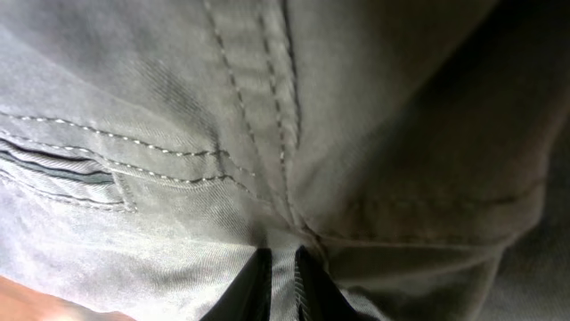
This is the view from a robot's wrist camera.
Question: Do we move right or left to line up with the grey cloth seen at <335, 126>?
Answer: Right

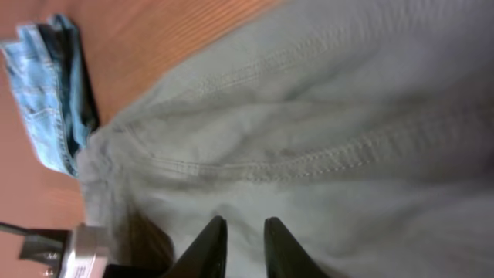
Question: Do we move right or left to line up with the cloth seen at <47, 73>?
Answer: Left

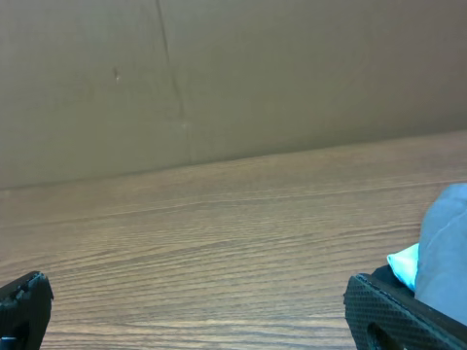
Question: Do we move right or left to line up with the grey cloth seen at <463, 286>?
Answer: Right

